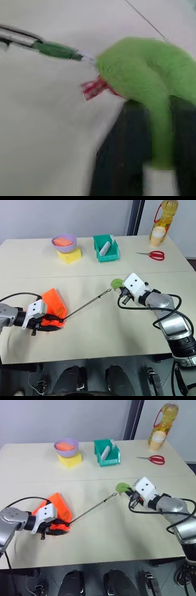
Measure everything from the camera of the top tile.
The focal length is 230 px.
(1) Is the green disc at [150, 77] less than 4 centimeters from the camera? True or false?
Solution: False
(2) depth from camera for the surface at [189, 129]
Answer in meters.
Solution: 0.067 meters
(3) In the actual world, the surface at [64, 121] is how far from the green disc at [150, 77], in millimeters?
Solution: 107 millimeters
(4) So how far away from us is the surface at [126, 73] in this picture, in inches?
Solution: 3.7 inches
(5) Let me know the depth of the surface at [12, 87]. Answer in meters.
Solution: 0.185 meters
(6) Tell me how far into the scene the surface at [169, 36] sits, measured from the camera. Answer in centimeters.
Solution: 28.4 centimeters
